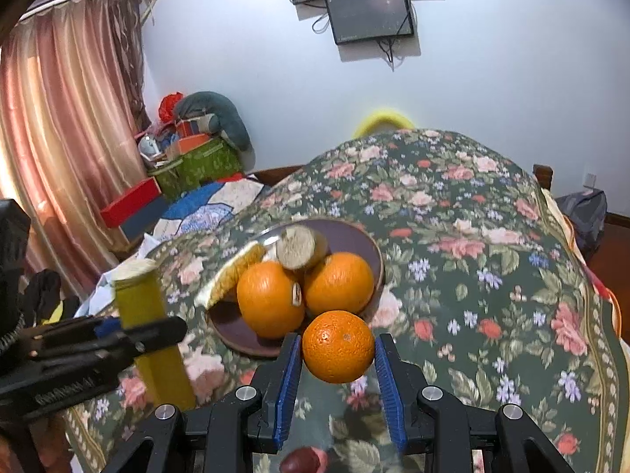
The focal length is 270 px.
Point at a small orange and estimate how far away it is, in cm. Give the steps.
Pixel: (337, 342)
Edges: (338, 310), (338, 383)
Apparent size = 383 − 310 = 73 px
True size ≈ 3.3 cm
Distance from the camera = focal length × true size / apparent size = 270 × 3.3 / 73 = 12.2 cm
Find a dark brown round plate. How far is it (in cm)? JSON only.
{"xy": [344, 237], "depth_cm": 31.7}
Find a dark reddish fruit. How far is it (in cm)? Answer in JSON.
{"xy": [300, 464], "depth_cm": 14.4}
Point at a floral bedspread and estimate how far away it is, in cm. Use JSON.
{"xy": [488, 301], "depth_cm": 22.6}
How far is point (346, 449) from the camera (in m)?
0.154
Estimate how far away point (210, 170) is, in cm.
145.4
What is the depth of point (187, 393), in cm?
17.0
